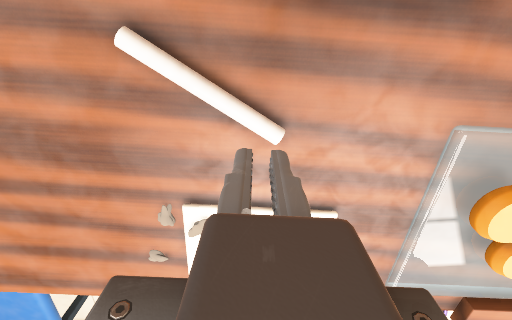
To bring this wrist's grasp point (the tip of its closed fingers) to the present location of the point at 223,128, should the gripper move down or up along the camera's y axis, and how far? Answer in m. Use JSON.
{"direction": "up", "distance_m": 0.031}

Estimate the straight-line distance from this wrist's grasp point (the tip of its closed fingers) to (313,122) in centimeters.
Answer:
9.3

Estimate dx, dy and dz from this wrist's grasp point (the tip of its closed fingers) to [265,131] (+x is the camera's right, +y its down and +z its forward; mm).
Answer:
(5, -26, 53)

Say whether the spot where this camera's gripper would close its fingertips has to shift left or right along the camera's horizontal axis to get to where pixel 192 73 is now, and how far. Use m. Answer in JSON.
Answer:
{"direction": "left", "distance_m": 0.058}

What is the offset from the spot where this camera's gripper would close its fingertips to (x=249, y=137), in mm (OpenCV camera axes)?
(-10, -23, 74)

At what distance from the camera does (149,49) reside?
0.633ft

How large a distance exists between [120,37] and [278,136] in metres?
0.15

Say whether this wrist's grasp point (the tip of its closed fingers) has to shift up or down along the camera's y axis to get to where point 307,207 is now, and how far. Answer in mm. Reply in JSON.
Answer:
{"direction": "down", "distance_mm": 21}

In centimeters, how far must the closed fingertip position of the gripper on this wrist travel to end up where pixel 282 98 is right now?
8.4

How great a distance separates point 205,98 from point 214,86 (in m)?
0.01

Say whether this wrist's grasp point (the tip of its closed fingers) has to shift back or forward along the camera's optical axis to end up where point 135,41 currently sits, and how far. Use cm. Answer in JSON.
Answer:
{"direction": "forward", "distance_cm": 2.2}

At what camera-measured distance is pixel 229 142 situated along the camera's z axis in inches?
9.66

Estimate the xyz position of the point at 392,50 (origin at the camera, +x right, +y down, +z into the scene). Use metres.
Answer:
(0.119, -0.095, 0.207)

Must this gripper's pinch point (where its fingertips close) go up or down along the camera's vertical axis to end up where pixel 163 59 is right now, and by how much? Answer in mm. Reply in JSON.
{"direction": "up", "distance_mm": 83}

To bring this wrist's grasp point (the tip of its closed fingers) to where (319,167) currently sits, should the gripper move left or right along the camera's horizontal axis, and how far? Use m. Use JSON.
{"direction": "right", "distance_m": 0.065}

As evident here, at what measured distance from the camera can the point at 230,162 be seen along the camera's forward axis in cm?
25.5

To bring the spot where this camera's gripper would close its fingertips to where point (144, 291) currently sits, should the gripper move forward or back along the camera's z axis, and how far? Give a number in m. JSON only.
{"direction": "back", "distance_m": 0.112}

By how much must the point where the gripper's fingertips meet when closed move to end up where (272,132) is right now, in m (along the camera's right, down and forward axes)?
(0.012, -0.026, 0.053)

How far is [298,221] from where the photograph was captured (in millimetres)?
49
